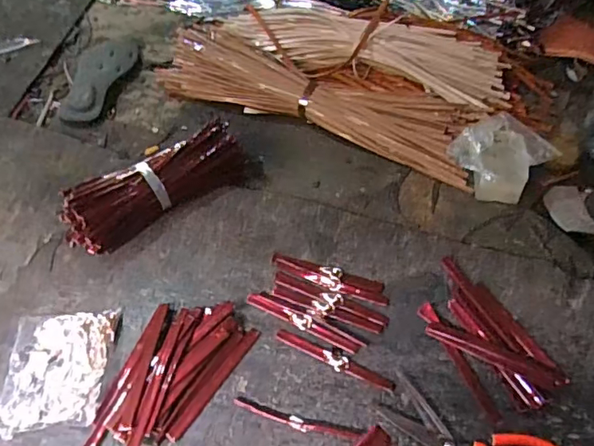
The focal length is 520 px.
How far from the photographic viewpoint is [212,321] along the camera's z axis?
59.9 centimetres

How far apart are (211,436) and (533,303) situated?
392 millimetres

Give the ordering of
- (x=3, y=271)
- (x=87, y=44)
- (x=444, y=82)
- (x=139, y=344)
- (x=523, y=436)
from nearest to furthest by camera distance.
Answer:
1. (x=523, y=436)
2. (x=139, y=344)
3. (x=3, y=271)
4. (x=444, y=82)
5. (x=87, y=44)

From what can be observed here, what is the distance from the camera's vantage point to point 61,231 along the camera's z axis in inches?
27.48

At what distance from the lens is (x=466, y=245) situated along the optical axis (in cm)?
66.6

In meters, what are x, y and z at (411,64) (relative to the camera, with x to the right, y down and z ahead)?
(0.185, -0.256, 0.846)

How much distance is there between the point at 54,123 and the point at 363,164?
1.604ft

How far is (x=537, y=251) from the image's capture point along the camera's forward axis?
2.170 ft

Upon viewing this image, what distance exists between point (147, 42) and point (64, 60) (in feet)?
0.497

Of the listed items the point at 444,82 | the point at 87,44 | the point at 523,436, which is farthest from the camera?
the point at 87,44

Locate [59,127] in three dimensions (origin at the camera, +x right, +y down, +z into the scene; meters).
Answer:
(-0.371, -0.150, 0.816)

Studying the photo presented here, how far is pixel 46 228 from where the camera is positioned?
0.701 m

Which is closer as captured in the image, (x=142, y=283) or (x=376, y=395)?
(x=376, y=395)

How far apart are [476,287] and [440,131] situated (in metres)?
0.274

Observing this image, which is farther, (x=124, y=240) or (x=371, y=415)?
(x=124, y=240)

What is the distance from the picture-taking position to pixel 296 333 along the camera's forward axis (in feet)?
1.995

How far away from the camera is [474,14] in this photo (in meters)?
0.907

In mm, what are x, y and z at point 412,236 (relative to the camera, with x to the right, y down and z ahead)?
(149, 18, 675)

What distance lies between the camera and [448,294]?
2.036ft

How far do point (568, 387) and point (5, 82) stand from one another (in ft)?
3.124

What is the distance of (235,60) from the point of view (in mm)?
866

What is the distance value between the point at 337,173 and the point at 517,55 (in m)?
0.424
